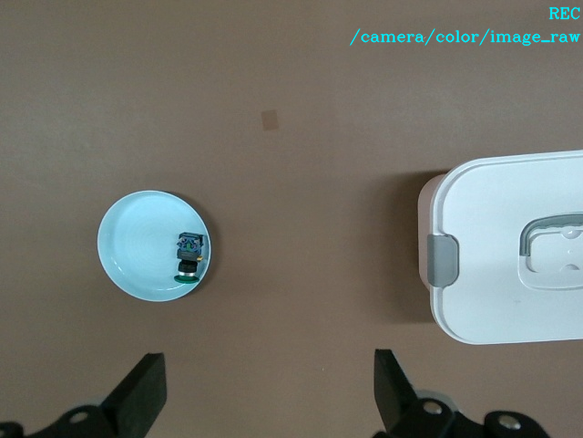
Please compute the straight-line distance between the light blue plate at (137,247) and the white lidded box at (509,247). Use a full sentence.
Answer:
The straight-line distance between the light blue plate at (137,247) and the white lidded box at (509,247) is 54.6 cm.
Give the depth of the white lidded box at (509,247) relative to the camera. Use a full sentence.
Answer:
As far as I can tell, the white lidded box at (509,247) is 42.6 cm from the camera.
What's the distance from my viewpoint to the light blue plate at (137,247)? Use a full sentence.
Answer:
The z-distance from the camera to the light blue plate at (137,247) is 58.3 cm.
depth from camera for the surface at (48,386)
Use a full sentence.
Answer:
The surface at (48,386) lies at roughly 63.2 cm from the camera.
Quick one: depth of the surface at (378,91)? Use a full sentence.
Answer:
From where the picture was taken, the surface at (378,91) is about 54.3 cm away.
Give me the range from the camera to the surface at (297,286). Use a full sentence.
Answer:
Measured from the camera, the surface at (297,286) is 59.7 cm away.
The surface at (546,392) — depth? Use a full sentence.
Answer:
Seen from the camera, the surface at (546,392) lies at a depth of 62.7 cm.
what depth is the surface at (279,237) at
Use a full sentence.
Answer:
The surface at (279,237) appears at a camera distance of 58.3 cm.
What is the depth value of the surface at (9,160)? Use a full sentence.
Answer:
Looking through the camera, the surface at (9,160) is about 56.4 cm away.
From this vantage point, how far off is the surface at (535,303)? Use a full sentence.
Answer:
The surface at (535,303) lies at roughly 43.9 cm from the camera.
